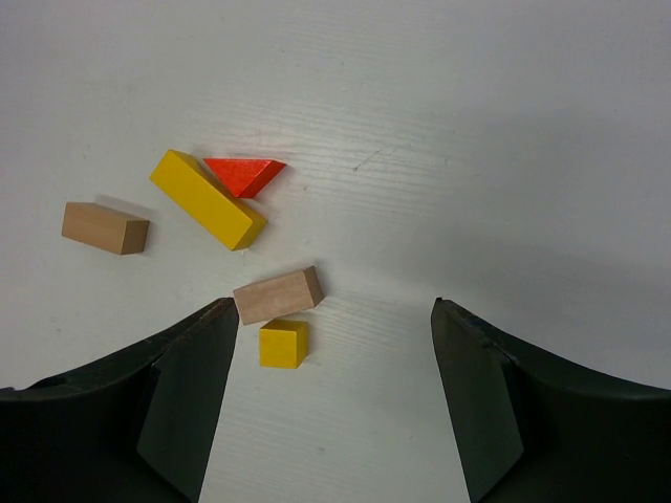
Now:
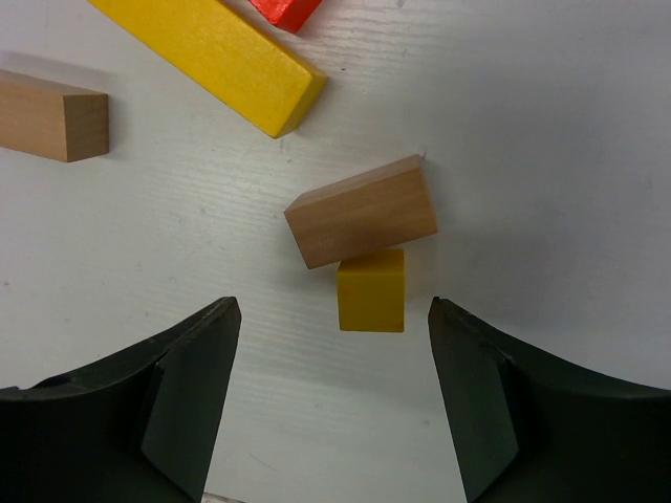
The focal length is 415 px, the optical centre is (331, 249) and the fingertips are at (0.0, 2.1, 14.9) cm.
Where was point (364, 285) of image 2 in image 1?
[274, 336]
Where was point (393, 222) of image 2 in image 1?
[292, 299]
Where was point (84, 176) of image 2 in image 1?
[126, 265]
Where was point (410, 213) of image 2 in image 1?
[301, 294]
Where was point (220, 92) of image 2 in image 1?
[206, 225]
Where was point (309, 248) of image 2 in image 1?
[245, 312]
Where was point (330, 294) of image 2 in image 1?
[254, 343]
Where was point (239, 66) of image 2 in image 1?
[217, 213]
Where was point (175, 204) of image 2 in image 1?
[176, 285]
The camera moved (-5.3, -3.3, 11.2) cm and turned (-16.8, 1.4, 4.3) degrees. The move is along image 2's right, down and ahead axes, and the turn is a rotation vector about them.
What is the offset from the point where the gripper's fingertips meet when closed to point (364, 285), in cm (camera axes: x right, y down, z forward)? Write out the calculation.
In image 1: (274, 336)
Lens distortion: small
Without the rotation = (274, 336) rotated by (16.8, -1.4, -4.3) degrees = (267, 218)
Shift in x = 267 - 364 = -97 px
Pixels from centre = 267 - 331 = -64 px
Depth = (focal length * move right - pixels from centre * move ahead) / shift = (415 * (-5.3) - (-64) * 11.2) / (-97) = (-2199.5 - (-716.8)) / (-97) = -1482.7 / (-97) = 15.3 cm
Right of the camera = (x - centre x) * depth / focal length = (364 - 331) * 15.3 / 415 = 1.2 cm
Down from the camera = (y - centre y) * depth / focal length = (285 - 249) * 15.3 / 415 = 1.3 cm
Offset = (right, down, depth) - fingertips = (1.2, 1.3, 15.3) - (0.0, 2.1, 14.9) = (1.2, -0.8, 0.4) cm
Between the fingers? maybe
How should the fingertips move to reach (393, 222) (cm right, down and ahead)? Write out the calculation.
In image 1: (292, 299)
Lens distortion: small
Without the rotation = (292, 299) rotated by (16.8, -1.4, -4.3) degrees = (281, 180)
Shift in x = 281 - 393 = -112 px
Pixels from centre = 281 - 331 = -50 px
Depth = (focal length * move right - pixels from centre * move ahead) / shift = (415 * (-5.3) - (-50) * 11.2) / (-112) = (-2199.5 - (-560)) / (-112) = -1639.5 / (-112) = 14.6 cm
Right of the camera = (x - centre x) * depth / focal length = (393 - 331) * 14.6 / 415 = 2.2 cm
Down from the camera = (y - centre y) * depth / focal length = (222 - 249) * 14.6 / 415 = -0.9 cm
Offset = (right, down, depth) - fingertips = (2.2, -0.9, 14.6) - (0.0, 2.1, 14.9) = (2.2, -3.0, -0.3) cm
Between the fingers? no
